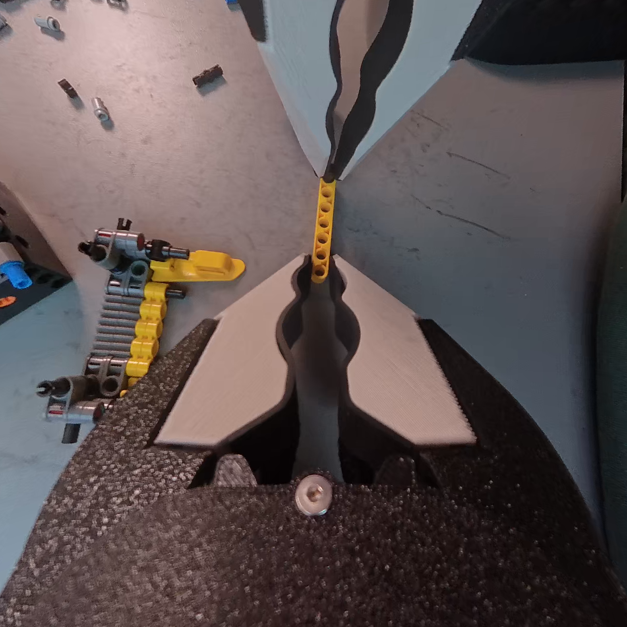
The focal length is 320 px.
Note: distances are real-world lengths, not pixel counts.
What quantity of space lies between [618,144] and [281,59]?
0.22 metres

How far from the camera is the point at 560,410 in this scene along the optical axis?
0.502 ft

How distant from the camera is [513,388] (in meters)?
0.15

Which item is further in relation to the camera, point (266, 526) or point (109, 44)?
point (109, 44)

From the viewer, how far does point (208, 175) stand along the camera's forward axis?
15.6 centimetres

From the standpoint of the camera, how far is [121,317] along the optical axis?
5.36 inches

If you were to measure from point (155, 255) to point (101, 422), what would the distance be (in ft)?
0.26

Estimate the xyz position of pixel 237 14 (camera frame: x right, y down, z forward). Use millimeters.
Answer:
(-43, -171, 172)

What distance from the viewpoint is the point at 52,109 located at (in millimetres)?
153

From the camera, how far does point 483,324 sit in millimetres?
157

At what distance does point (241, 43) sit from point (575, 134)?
0.20 metres

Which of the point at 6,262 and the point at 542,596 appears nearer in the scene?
the point at 542,596

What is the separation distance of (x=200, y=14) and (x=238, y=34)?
2.4 centimetres

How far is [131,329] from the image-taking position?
0.443 ft

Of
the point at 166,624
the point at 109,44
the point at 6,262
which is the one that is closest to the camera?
the point at 166,624

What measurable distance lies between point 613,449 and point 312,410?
0.13 metres

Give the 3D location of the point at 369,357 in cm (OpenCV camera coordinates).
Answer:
(1.5, 1.1, 8.4)

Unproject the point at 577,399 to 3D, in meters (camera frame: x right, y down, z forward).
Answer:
(0.128, 0.041, 0.155)

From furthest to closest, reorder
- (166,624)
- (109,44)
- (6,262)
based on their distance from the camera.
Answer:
(109,44) > (6,262) > (166,624)

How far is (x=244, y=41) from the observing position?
6.69 inches

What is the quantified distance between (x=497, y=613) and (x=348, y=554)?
0.064 feet

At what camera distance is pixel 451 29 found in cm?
8.6

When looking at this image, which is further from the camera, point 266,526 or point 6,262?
point 6,262
